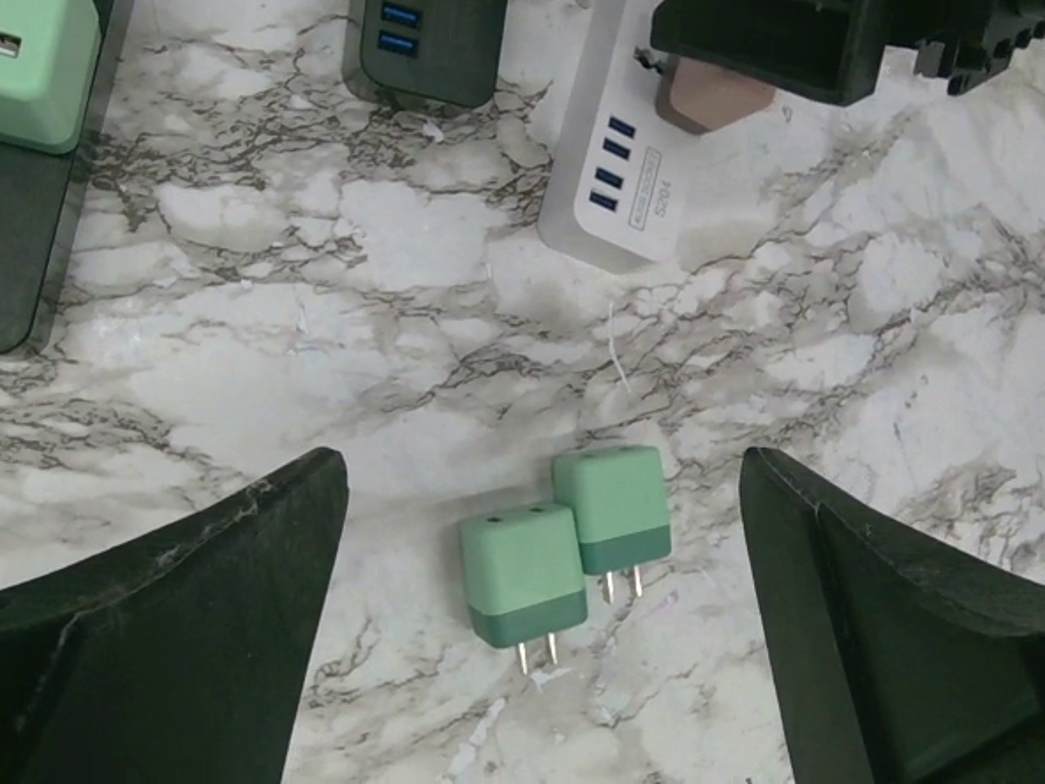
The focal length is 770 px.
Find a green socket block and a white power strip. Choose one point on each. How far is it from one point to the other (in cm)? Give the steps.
Green socket block: at (522, 562), depth ≈ 28.1 cm
White power strip: at (615, 194), depth ≈ 29.8 cm
Offset across the image ≈ 14.4 cm
Depth offset = 29.8 - 28.1 = 1.7 cm
Straight-line distance = √(offset across the image² + depth offset²) = √(14.4² + 1.7²) = 14.5 cm
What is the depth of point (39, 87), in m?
0.173
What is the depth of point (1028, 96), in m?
0.478
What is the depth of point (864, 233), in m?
0.406
